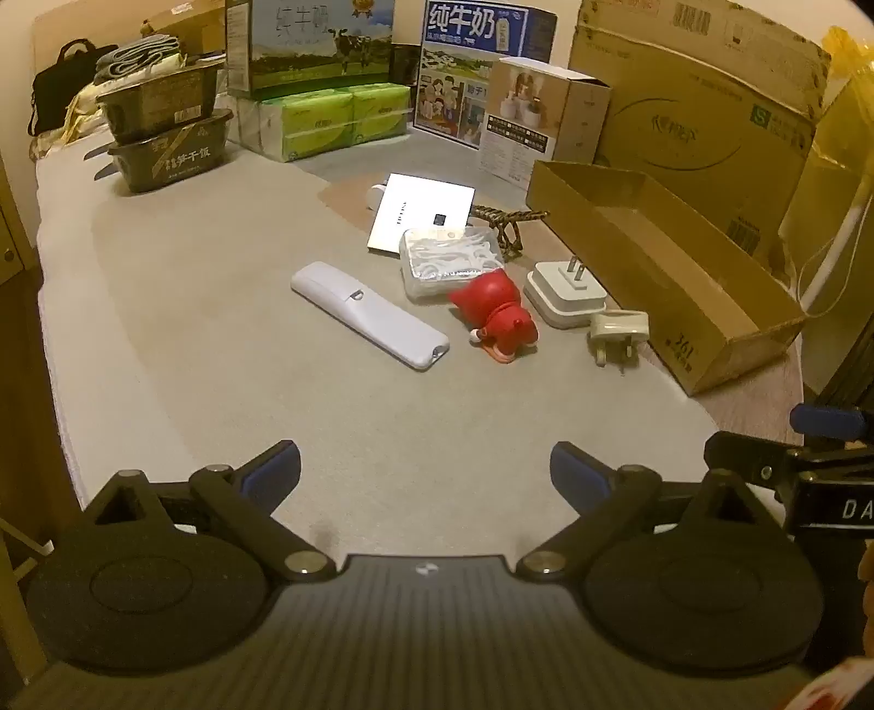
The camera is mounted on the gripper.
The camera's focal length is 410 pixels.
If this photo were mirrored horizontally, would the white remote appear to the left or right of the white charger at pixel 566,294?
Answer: right
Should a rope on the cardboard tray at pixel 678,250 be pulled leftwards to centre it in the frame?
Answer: yes
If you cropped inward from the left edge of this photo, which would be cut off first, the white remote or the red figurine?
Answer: the white remote
